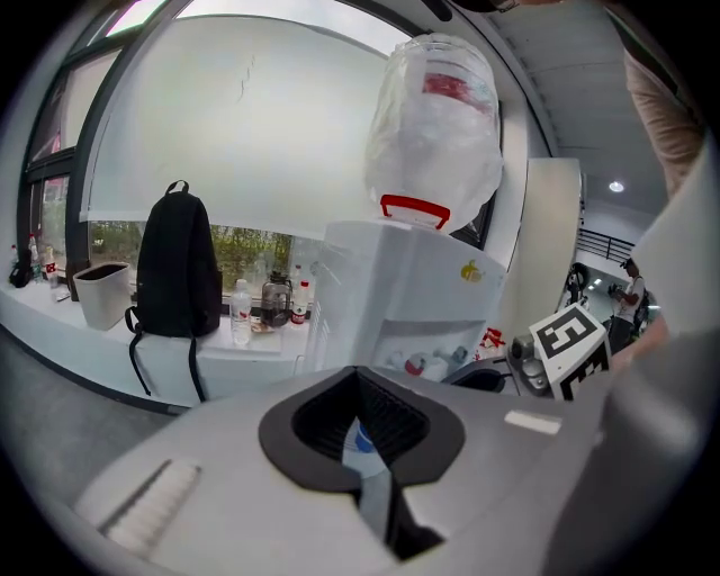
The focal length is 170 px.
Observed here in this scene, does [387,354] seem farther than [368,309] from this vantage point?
Yes

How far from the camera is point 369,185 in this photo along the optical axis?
0.281 metres

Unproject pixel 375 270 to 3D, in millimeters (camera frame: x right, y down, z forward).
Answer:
(16, -15, 160)

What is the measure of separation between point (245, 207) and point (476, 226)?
1.603 meters

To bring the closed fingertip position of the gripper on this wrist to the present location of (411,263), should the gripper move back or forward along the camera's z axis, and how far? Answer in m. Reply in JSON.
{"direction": "forward", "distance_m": 0.056}

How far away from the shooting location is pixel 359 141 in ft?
2.253

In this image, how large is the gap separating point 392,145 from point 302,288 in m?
0.598

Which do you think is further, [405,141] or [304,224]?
[304,224]

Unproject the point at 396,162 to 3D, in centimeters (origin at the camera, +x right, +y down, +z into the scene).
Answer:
(5.7, -18.7, 21.9)

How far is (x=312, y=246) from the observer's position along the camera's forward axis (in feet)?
2.767

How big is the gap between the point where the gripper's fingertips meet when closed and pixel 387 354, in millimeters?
132

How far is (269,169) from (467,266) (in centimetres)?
82.1

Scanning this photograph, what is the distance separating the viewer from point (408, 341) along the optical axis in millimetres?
237

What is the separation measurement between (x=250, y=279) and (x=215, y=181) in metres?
0.483

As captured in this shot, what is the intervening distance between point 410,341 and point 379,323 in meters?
0.086

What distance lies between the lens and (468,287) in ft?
0.704

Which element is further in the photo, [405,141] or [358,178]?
[358,178]

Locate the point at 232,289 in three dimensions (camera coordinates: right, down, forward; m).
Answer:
(-0.631, 0.015, 0.738)

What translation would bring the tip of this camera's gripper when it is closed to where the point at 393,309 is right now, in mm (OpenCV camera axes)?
(29, -28, 70)

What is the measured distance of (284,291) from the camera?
2.179 ft

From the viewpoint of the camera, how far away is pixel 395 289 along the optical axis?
0.171 meters

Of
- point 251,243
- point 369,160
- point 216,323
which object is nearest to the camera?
point 369,160

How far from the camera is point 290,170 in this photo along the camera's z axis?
2.086 ft

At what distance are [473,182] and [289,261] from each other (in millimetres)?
807

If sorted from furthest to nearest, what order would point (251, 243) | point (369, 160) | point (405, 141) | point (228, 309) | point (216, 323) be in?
1. point (251, 243)
2. point (228, 309)
3. point (216, 323)
4. point (369, 160)
5. point (405, 141)

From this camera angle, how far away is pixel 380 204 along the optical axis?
0.823 feet

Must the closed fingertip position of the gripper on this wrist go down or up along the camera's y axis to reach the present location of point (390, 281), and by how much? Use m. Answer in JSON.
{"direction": "up", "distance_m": 0.058}
